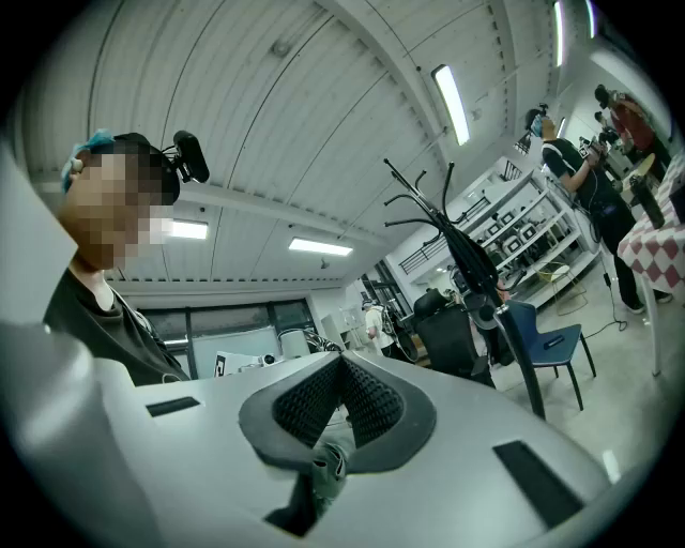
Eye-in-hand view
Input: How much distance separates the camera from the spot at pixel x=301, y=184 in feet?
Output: 5.7 feet
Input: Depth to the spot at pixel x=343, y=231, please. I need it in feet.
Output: 8.6 feet
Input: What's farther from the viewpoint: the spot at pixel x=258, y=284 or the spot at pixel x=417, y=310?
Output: the spot at pixel x=258, y=284
